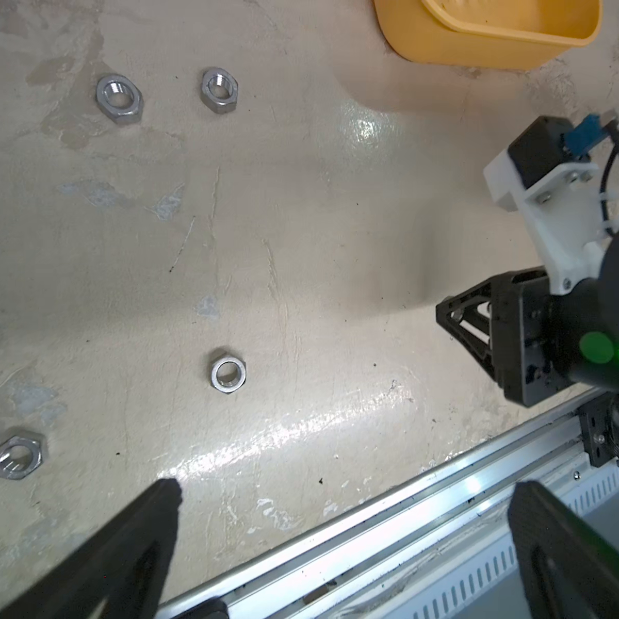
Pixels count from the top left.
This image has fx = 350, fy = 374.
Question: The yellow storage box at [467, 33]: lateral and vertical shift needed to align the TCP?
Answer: Right: 0.092 meters; up: 0.141 meters

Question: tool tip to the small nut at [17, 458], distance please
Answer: 0.219 meters

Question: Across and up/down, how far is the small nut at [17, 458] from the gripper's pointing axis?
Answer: Left: 0.191 meters; down: 0.077 meters

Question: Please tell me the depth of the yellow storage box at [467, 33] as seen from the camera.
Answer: 0.273 meters

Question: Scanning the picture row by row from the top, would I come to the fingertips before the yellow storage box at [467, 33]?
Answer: No

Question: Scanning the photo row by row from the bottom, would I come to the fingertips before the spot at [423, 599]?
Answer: No

